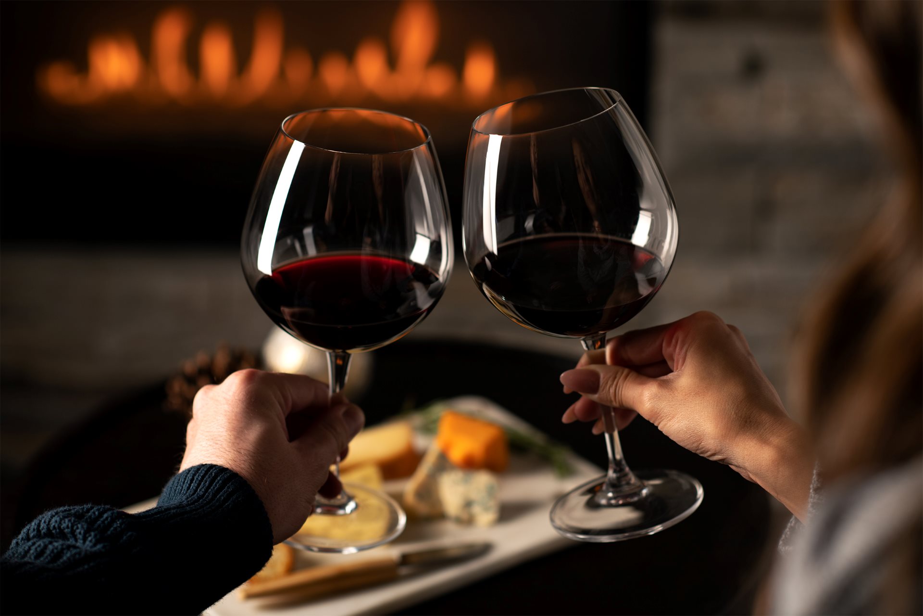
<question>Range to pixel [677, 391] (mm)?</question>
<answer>around 743 mm</answer>
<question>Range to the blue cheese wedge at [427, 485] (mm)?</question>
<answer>around 879 mm</answer>
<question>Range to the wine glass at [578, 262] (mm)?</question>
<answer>around 721 mm</answer>
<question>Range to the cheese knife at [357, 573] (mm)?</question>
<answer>around 793 mm</answer>
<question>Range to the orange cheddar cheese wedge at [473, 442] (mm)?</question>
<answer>around 925 mm</answer>
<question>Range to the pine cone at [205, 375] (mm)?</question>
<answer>around 990 mm</answer>
